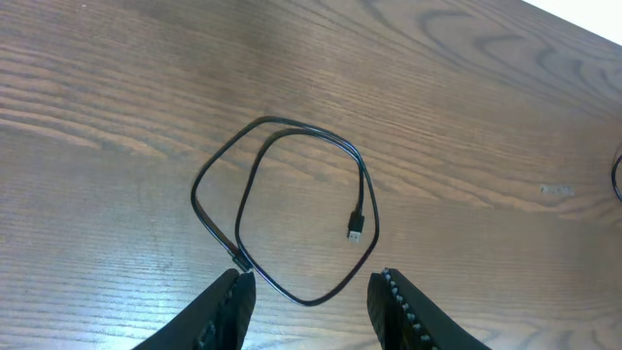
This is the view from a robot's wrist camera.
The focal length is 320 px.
Under 0.6m from my fingertips to the small connector at column 357, row 219? True or false?
true
